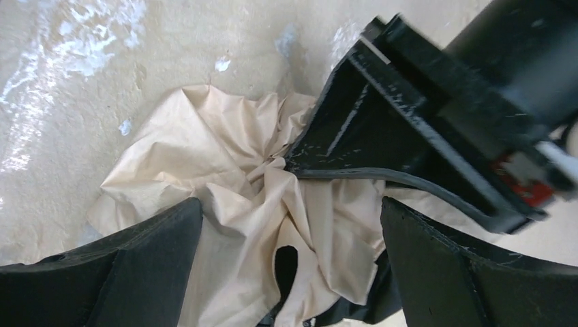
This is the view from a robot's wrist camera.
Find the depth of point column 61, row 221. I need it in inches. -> 6.5 in
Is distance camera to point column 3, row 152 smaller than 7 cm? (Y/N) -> N
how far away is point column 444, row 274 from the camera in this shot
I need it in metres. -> 0.084 m
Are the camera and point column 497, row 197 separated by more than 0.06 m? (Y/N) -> Y
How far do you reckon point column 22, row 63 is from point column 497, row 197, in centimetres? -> 22.3 cm
